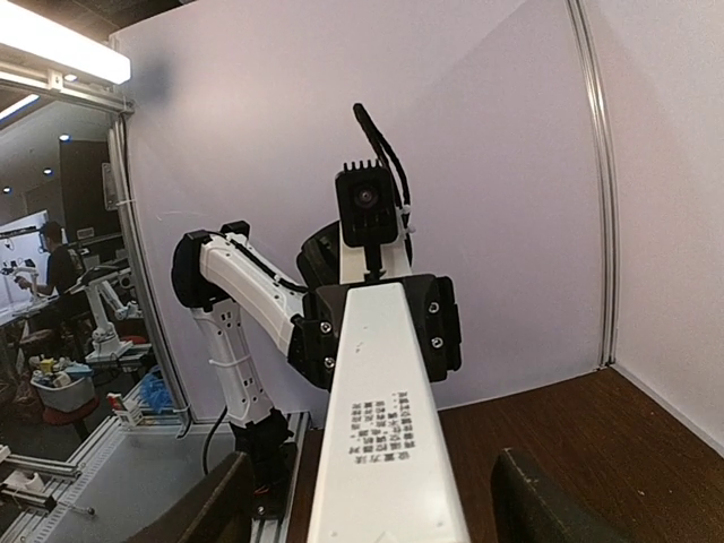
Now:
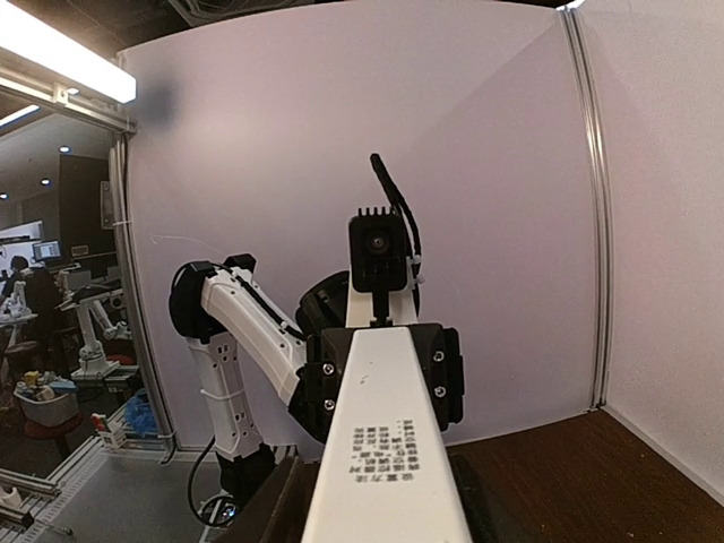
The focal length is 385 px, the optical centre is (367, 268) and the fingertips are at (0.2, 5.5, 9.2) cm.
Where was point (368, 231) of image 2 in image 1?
[355, 185]
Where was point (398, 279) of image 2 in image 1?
[389, 232]
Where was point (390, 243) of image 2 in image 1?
[379, 196]
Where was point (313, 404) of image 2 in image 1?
[314, 362]
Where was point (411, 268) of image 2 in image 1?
[401, 218]
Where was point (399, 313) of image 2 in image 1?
[392, 265]
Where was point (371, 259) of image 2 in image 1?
[360, 214]
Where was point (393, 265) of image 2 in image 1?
[382, 218]
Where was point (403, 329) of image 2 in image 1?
[395, 285]
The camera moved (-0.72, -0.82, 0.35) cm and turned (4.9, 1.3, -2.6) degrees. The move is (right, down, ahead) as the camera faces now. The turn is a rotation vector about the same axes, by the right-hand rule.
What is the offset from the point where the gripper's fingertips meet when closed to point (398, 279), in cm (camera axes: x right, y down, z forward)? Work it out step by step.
In image 1: (389, 232)
Lens distortion: too large to triangulate
Estimated depth: about 24.3 cm
Right of the camera = (x - centre x) * depth / focal length = (398 - 367) * 24.3 / 385 = 2.0 cm
Down from the camera = (y - centre y) * depth / focal length = (279 - 268) * 24.3 / 385 = 0.7 cm
From the fingertips = (right, down, depth) - fingertips = (2.0, 0.7, 24.3) - (0.2, 5.5, 9.2) = (1.8, -4.8, 15.1) cm
Would the fingertips close on that exact spot? no
